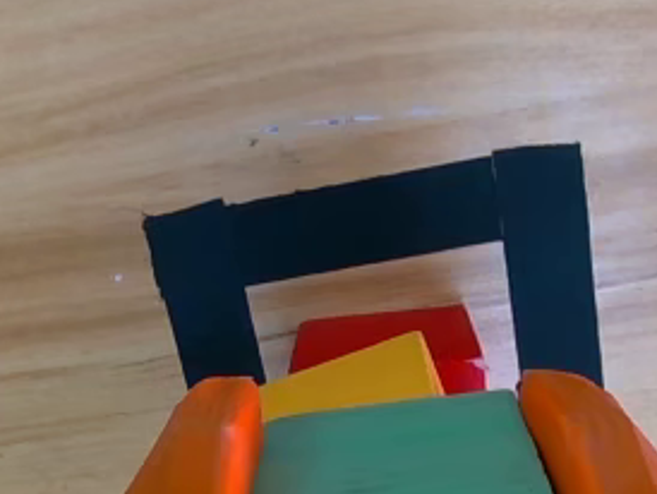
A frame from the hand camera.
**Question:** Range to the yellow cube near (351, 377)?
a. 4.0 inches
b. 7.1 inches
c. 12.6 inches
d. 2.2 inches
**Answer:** b

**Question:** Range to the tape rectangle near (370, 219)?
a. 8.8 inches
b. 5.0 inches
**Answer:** a

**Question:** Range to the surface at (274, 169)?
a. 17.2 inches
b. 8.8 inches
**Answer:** b

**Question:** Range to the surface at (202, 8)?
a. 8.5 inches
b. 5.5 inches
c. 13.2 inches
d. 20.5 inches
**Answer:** a

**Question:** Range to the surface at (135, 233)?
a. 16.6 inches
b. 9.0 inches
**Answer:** b

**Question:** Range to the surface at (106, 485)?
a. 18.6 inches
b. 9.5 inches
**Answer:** b

